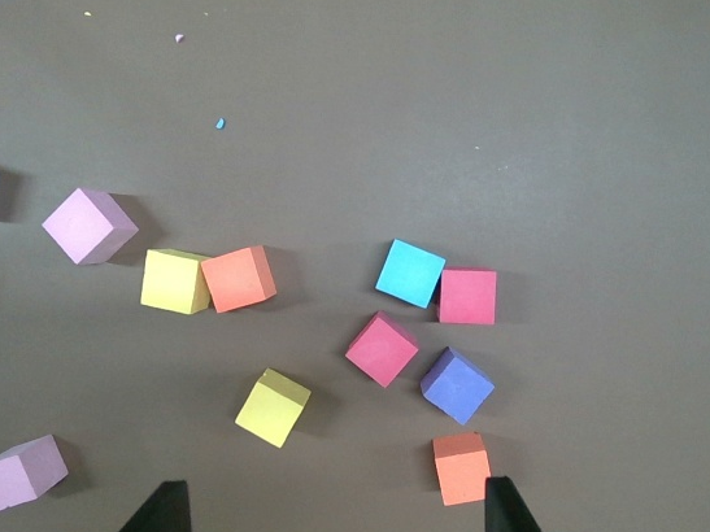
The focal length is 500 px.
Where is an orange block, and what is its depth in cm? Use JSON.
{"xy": [240, 279], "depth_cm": 56.0}
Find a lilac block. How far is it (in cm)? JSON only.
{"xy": [90, 227], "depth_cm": 56.2}
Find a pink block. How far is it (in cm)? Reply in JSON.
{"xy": [382, 350], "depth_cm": 56.1}
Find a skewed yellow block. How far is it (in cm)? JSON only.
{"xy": [274, 404], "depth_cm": 57.8}
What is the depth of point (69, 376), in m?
0.646
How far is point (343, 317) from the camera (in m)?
0.622
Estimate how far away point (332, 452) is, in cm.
64.5
